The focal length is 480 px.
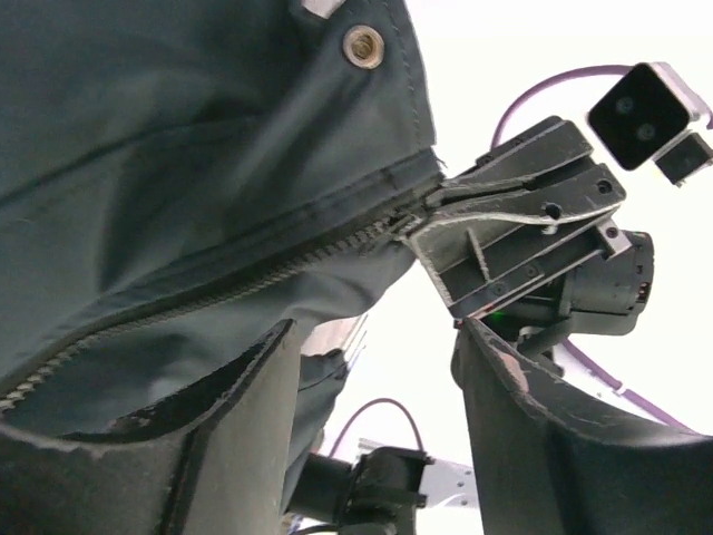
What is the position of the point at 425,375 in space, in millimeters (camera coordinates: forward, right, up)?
(799, 115, -180)

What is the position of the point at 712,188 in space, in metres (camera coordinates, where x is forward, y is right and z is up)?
(0.555, 0.432, 0.095)

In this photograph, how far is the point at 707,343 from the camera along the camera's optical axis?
62.9 cm

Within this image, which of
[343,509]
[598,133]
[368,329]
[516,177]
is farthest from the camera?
[368,329]

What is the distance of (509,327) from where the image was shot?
0.33 m

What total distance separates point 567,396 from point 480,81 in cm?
57.1

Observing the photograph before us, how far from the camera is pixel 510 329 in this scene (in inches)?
12.86

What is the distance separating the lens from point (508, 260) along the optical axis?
0.767ft

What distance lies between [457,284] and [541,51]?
1.458 ft

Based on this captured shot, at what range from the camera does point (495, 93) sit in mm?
585

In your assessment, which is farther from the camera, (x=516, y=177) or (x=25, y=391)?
(x=516, y=177)

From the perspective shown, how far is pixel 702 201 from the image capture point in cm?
56.4

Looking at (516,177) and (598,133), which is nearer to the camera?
(516,177)

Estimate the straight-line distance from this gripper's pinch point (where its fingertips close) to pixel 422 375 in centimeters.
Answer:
67.8

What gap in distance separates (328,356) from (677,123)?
1.081 ft

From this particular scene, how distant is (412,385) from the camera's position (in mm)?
814

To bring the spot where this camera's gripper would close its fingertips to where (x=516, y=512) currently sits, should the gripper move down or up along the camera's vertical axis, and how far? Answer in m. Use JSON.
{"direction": "down", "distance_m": 0.023}

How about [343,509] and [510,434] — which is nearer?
[510,434]

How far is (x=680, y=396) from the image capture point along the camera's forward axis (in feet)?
2.21

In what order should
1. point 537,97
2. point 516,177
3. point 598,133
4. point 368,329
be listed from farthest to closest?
point 368,329, point 537,97, point 598,133, point 516,177

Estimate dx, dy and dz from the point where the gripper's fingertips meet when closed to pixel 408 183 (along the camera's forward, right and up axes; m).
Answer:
(0.031, 0.013, 0.050)

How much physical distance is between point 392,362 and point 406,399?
7.6 centimetres

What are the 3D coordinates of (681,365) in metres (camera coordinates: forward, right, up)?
(0.653, 0.461, -0.139)

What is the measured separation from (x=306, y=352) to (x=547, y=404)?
38.5 cm

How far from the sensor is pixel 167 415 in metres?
0.08

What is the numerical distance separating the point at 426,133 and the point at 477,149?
47.4 cm

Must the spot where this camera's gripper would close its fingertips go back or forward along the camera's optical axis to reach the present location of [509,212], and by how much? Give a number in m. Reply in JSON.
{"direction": "forward", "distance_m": 0.053}
